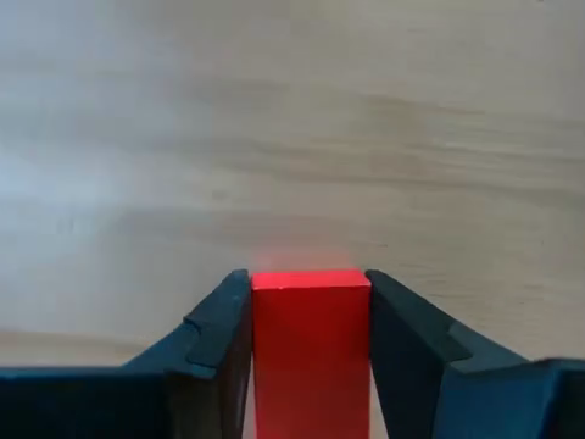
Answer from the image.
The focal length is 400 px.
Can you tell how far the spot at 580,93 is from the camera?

10.7cm

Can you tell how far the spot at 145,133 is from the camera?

10.5cm

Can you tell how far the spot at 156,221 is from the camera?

10.9cm

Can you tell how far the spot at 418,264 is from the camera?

11.2cm

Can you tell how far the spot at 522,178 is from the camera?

11.0cm

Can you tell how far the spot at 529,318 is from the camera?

11.5cm

